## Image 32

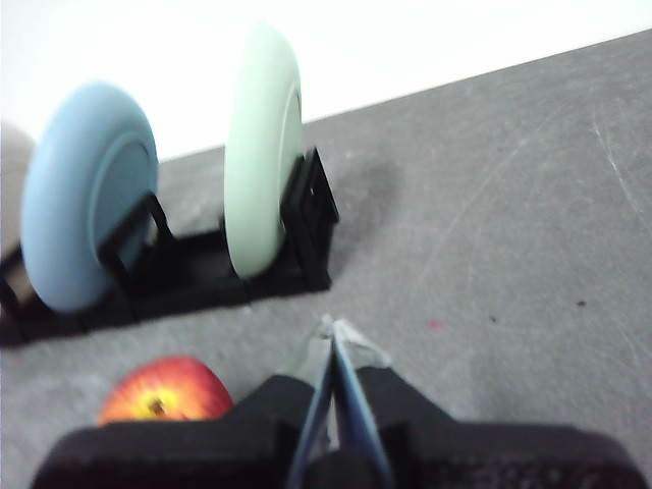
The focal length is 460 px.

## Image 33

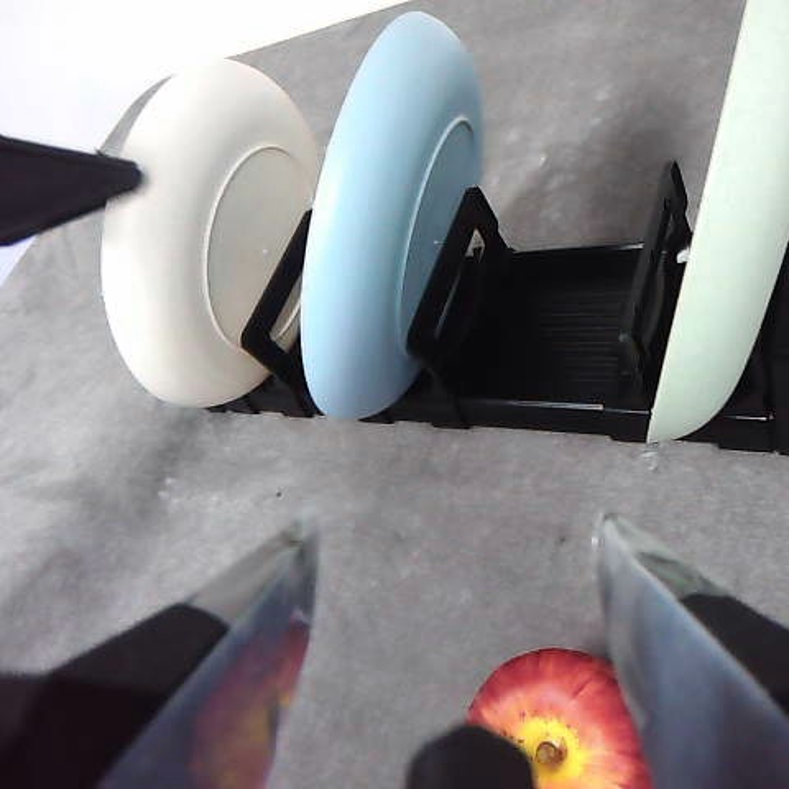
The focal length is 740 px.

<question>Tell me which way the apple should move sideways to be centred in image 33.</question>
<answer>Left</answer>
